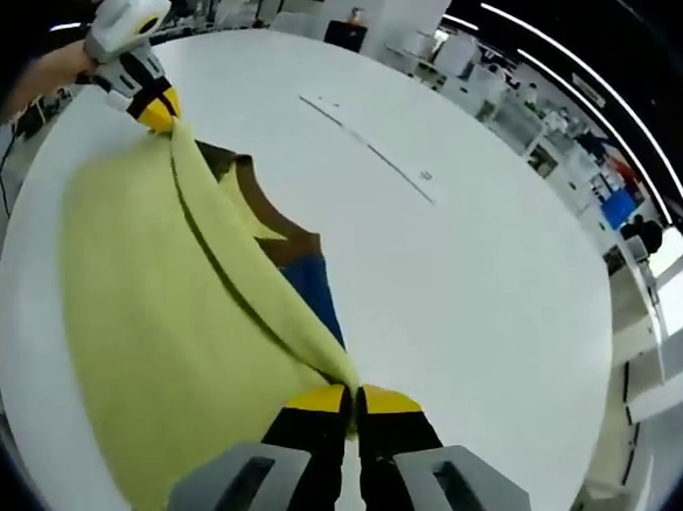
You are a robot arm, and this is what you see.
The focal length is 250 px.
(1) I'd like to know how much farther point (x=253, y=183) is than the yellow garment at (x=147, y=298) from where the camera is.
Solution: About 8.9 cm
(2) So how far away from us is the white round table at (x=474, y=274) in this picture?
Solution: About 21.8 cm
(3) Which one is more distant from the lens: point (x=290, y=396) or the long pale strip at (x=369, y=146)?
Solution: The long pale strip at (x=369, y=146)
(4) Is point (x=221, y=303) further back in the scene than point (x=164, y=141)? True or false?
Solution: False
